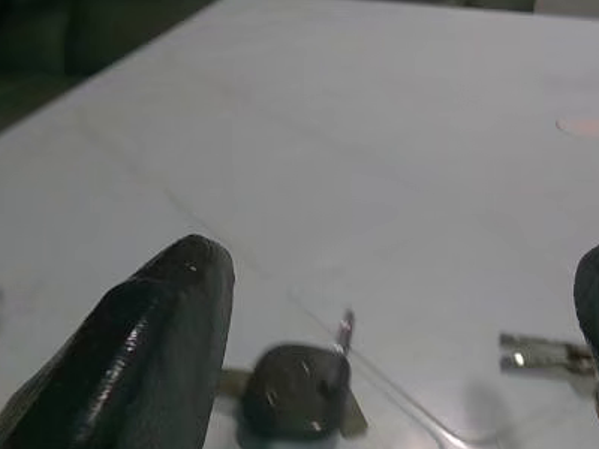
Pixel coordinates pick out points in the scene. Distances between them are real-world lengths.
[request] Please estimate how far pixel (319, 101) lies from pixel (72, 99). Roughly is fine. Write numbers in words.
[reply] seven inches
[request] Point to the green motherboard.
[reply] not in this picture
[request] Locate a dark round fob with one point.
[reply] (300, 391)
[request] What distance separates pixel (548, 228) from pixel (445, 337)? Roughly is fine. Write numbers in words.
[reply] four inches
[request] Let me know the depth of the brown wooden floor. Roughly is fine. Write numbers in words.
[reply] no brown wooden floor in view
